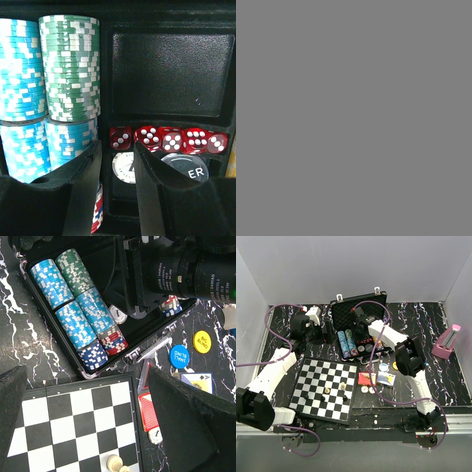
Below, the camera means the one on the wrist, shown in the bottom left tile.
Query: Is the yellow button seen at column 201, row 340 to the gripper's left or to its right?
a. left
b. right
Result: b
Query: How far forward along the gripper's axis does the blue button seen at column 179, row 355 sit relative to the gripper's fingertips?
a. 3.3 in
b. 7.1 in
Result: b
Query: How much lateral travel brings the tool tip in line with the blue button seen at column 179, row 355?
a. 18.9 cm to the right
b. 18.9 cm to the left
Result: a
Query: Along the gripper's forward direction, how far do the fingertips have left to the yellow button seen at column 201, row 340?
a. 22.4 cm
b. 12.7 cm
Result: a
